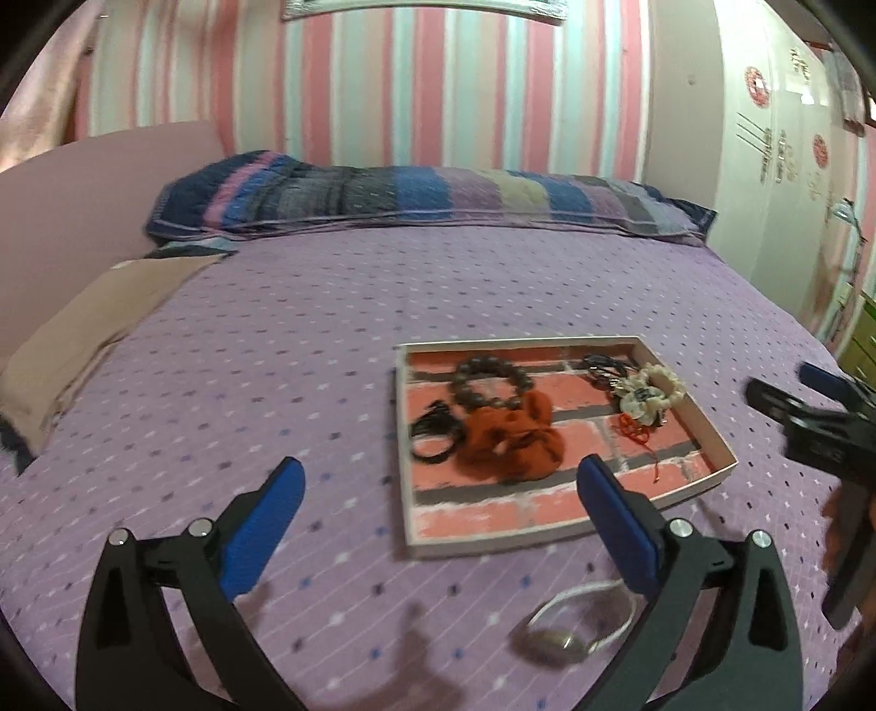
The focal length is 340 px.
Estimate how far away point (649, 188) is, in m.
1.30
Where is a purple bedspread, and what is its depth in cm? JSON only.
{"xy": [269, 356], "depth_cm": 41.8}
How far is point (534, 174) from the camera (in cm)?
128.0
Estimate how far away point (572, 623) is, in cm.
16.5
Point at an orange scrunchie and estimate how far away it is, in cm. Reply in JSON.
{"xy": [534, 453], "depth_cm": 26.8}
